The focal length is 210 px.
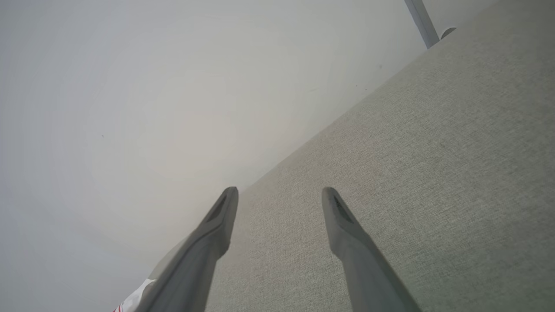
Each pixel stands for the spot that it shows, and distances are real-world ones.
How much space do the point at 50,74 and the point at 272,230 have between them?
2.228ft

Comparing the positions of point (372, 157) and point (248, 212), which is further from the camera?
point (248, 212)

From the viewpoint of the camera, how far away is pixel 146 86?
516mm

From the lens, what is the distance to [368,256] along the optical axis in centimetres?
6.7

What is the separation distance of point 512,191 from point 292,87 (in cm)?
44.4

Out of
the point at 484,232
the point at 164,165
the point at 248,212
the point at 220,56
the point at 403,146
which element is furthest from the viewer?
the point at 164,165

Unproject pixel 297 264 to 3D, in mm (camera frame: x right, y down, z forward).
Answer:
(21, 113, 221)

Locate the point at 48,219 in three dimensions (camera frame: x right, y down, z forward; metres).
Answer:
(-0.816, 0.229, 0.726)

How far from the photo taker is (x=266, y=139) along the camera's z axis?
1.923ft

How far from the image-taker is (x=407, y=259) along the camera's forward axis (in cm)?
15.2

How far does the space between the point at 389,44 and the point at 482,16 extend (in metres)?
0.208

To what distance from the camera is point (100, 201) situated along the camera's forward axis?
0.690m

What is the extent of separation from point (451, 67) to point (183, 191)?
2.261 ft

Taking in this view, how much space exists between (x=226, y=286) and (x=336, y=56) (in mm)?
491

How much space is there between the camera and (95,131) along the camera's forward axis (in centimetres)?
57.5

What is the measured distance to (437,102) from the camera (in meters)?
0.226

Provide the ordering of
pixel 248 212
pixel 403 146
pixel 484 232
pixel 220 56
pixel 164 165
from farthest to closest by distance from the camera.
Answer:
1. pixel 164 165
2. pixel 220 56
3. pixel 248 212
4. pixel 403 146
5. pixel 484 232

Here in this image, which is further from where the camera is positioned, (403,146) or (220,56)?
(220,56)

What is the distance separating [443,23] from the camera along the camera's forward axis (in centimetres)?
45.5

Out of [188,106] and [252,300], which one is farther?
[188,106]

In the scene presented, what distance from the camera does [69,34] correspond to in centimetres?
47.0

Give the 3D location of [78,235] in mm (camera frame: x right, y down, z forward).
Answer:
(-735, 299, 765)

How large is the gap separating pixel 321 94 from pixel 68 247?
108.4 cm
